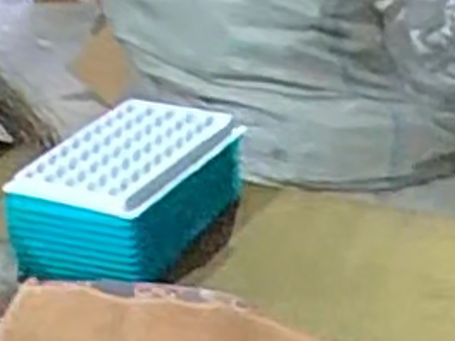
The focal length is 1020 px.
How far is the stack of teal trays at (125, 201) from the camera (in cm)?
63.3
